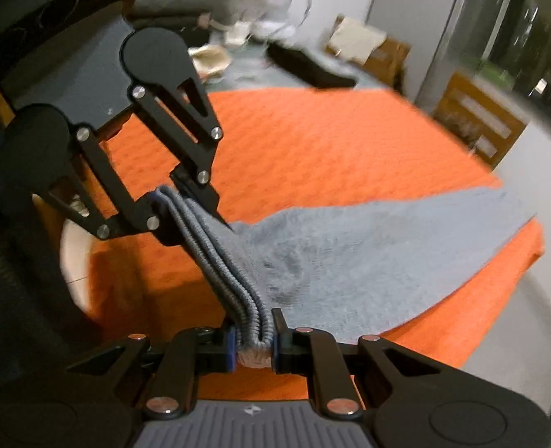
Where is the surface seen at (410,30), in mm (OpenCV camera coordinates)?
(707, -1004, 1240)

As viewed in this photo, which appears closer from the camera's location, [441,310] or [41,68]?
[41,68]

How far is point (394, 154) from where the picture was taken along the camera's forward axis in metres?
0.54

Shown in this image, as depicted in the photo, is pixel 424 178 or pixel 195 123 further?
pixel 424 178

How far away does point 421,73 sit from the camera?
1.31 meters

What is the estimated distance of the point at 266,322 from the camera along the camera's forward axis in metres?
0.12

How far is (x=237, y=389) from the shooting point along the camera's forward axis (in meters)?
0.22

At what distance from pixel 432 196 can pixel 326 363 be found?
0.45 m

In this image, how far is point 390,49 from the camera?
3.799ft

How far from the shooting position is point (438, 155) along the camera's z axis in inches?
23.50

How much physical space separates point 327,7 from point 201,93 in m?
1.49

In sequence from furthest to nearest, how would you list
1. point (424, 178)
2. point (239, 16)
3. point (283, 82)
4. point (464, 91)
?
point (464, 91), point (239, 16), point (283, 82), point (424, 178)

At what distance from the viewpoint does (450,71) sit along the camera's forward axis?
1281 millimetres

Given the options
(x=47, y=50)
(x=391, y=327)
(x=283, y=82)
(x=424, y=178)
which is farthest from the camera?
(x=283, y=82)

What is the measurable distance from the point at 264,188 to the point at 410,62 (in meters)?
1.45

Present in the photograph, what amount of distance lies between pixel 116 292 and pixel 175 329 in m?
0.07

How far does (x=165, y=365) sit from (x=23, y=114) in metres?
0.16

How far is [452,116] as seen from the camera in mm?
999

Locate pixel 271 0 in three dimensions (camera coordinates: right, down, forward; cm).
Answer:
(-0.1, -71.0, 78.2)

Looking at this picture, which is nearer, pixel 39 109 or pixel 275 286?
pixel 39 109

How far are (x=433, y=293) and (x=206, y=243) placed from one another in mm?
288

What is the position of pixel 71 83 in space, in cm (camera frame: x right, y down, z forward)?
(-11.4, -8.3, 13.3)

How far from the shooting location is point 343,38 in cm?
129.4
